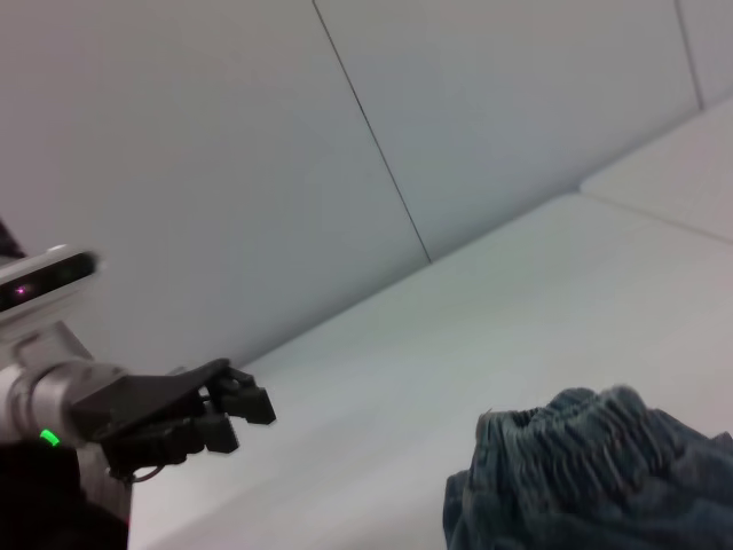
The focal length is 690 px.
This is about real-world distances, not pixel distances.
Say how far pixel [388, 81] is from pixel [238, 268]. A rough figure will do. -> around 272 mm
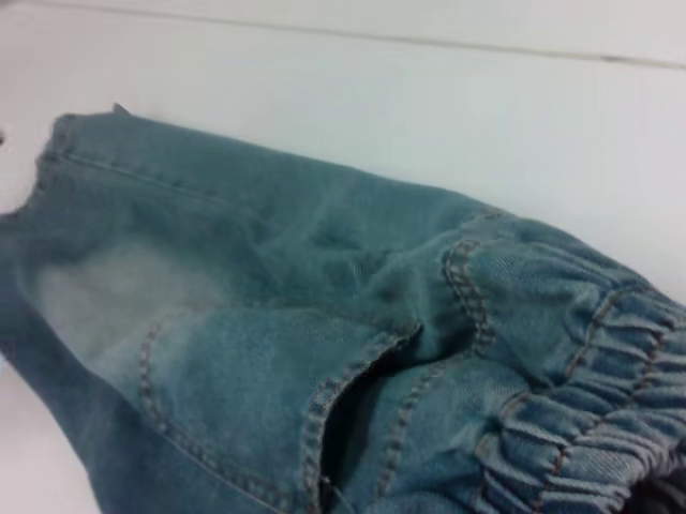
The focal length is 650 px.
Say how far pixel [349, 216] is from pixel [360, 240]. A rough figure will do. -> around 18 mm
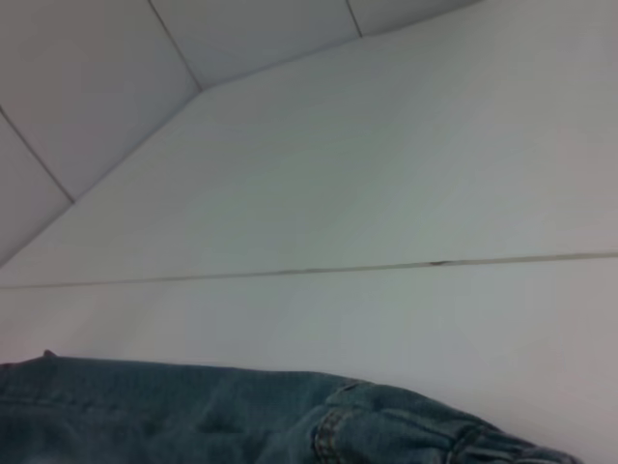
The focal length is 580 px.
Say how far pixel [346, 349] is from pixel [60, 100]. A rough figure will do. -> around 766 mm
